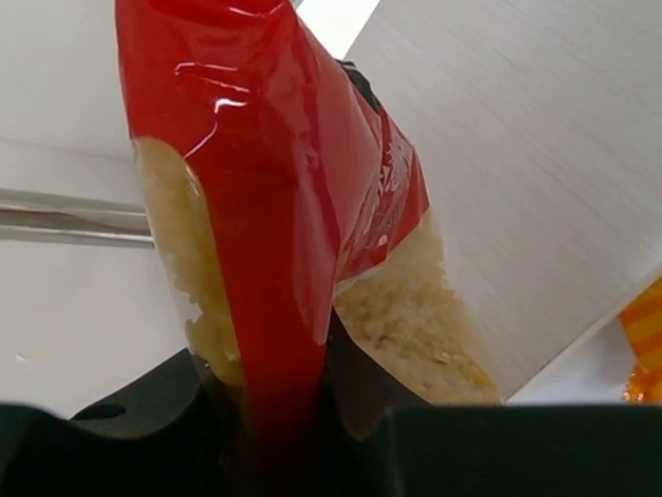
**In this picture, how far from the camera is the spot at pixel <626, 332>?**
24.3 centimetres

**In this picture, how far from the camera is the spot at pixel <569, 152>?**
23.6 centimetres

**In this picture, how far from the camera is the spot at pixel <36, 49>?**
42.3 centimetres

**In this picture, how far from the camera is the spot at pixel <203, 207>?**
7.4 centimetres

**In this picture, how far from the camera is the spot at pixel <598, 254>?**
22.6 centimetres

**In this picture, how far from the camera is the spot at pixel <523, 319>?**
24.5 centimetres

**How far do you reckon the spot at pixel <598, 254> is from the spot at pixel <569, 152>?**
4.4 centimetres

